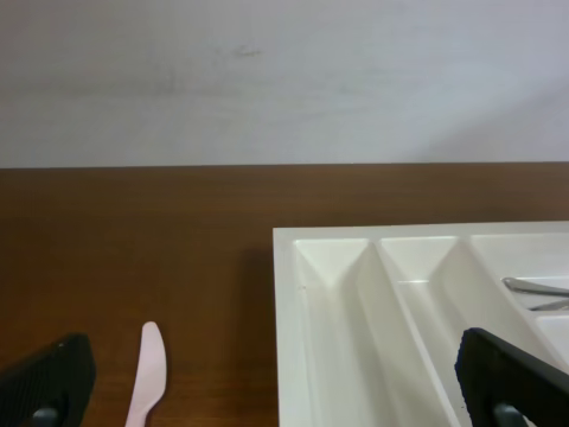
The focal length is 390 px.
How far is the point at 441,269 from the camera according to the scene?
36.8cm

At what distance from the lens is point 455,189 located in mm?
544

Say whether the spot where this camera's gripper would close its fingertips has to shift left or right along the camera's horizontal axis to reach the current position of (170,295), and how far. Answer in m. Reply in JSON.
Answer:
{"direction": "left", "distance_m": 0.105}

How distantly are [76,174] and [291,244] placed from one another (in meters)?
0.420

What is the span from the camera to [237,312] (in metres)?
0.341

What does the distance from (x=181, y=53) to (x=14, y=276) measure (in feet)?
1.149

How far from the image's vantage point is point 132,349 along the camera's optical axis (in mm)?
306

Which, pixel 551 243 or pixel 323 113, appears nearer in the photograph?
pixel 551 243

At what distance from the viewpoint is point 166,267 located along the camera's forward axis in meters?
0.397

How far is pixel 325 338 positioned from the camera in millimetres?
321

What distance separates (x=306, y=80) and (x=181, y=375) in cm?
42.8

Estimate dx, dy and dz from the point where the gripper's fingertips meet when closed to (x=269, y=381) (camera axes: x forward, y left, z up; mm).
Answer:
(187, 9, -89)

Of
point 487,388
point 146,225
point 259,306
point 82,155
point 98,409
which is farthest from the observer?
point 82,155

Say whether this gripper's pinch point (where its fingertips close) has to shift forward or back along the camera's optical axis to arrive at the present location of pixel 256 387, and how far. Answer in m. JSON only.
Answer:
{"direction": "forward", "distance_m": 0.182}

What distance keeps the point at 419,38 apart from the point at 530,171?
26.9cm

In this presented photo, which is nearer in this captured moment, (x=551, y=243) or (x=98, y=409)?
(x=98, y=409)

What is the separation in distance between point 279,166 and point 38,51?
0.380m

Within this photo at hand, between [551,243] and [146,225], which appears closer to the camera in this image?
[551,243]

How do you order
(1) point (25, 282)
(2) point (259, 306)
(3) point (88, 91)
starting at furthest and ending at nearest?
(3) point (88, 91) > (1) point (25, 282) > (2) point (259, 306)

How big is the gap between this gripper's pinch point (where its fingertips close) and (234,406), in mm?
198

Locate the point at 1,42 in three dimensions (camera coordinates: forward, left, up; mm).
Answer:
(527, 395, 240)

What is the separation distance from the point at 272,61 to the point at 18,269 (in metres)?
0.406

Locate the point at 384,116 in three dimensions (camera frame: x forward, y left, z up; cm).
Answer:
(58.4, -15.1, 14.6)

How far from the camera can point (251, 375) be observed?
0.937ft

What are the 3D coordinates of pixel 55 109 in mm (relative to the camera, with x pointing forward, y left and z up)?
(572, 346, 157)

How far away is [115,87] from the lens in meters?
0.556

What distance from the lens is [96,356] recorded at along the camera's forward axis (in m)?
0.301
